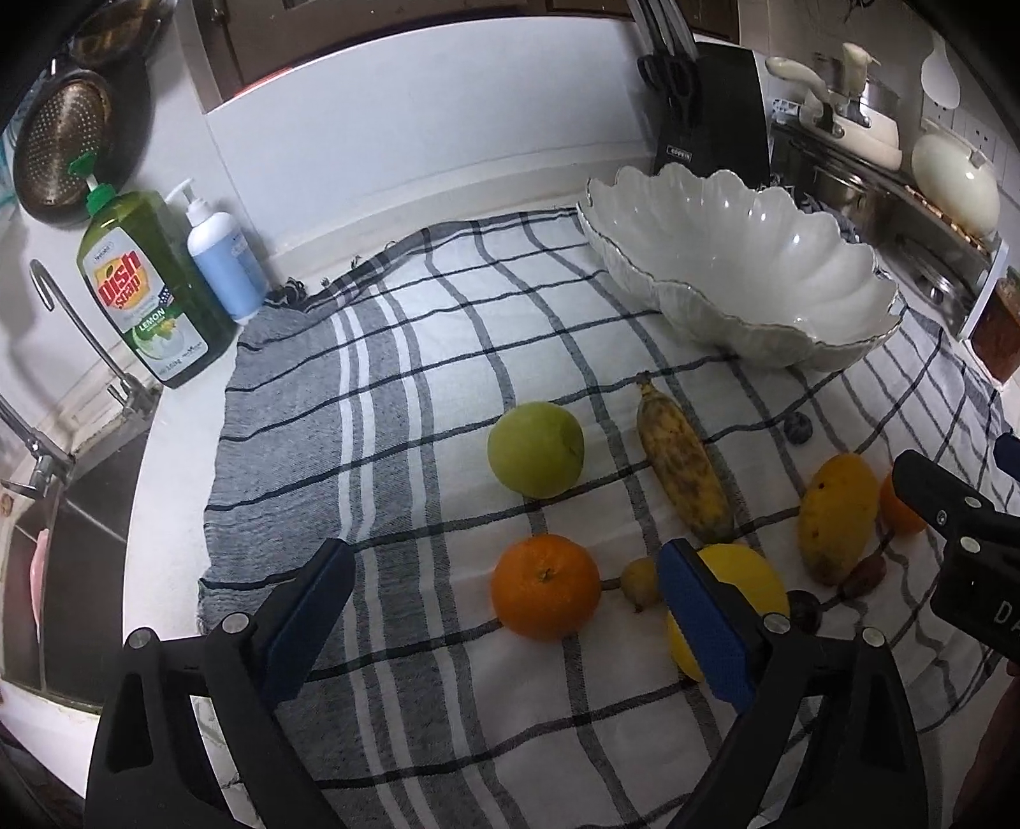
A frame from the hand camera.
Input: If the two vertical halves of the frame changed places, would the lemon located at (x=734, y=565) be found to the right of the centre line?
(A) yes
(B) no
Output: B
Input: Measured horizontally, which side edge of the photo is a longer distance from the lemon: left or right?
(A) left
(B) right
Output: A
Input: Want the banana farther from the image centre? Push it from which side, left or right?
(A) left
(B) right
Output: A
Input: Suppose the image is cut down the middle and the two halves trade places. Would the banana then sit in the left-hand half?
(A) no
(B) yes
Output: B
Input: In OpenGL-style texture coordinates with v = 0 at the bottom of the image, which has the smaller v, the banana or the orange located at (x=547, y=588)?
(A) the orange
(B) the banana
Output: A
